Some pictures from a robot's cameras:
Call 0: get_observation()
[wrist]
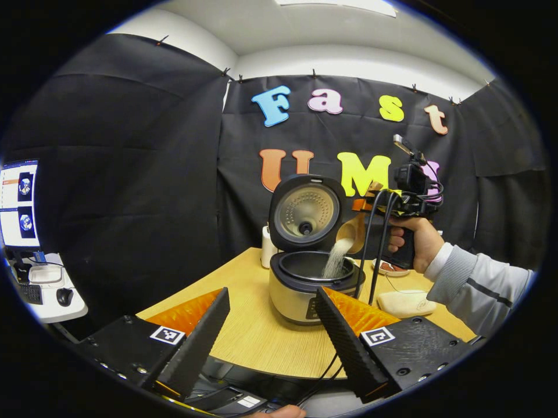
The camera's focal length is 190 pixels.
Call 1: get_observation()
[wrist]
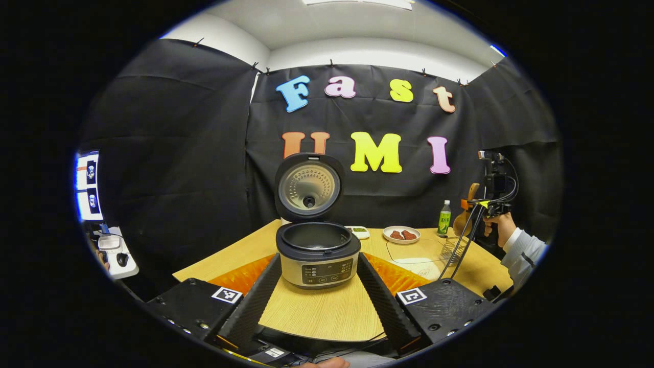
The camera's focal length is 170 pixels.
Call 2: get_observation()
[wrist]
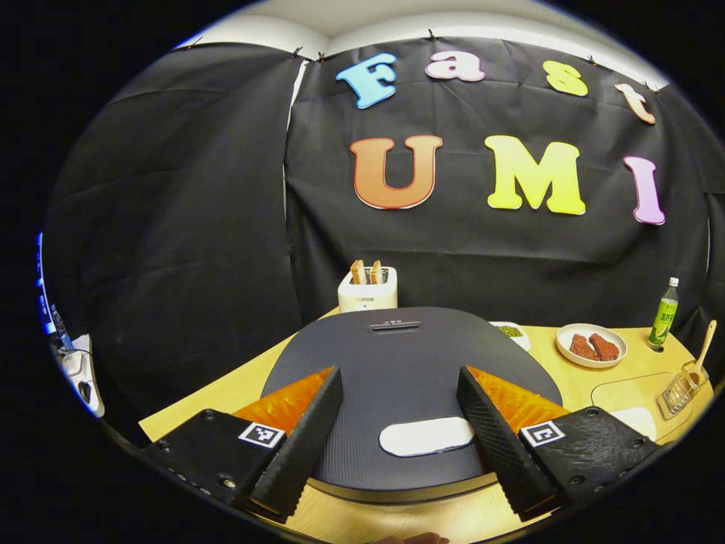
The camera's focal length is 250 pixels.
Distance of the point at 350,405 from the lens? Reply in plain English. I'd say 5.2 inches.
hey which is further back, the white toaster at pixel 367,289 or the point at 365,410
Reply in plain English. The white toaster at pixel 367,289, I'd say.
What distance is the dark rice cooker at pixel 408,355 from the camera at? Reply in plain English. 7.2 inches from the camera.
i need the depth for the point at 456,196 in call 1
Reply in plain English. Looks like 32.4 inches.
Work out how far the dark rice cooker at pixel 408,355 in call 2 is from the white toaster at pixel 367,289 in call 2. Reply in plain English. Approximately 11.3 inches.
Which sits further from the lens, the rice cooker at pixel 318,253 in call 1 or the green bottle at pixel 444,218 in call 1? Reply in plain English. I'd go with the green bottle.
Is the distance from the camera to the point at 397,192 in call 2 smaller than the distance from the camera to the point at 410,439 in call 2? no
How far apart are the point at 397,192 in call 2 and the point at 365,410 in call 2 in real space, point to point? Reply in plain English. About 26.8 inches.
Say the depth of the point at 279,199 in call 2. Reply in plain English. The camera is 31.7 inches from the point at 279,199 in call 2.
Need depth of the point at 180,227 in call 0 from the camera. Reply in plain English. 33.0 inches, roughly.
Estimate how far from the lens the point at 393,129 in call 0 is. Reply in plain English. Somewhere near 34.2 inches.
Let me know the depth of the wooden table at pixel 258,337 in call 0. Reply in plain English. I'd estimate 11.3 inches.
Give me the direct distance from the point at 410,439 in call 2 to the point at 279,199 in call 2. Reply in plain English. That's roughly 34.4 inches.
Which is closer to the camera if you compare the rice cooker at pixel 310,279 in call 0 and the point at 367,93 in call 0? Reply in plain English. The rice cooker at pixel 310,279 in call 0 is closer.
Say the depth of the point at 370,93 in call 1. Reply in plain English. 35.4 inches, roughly.
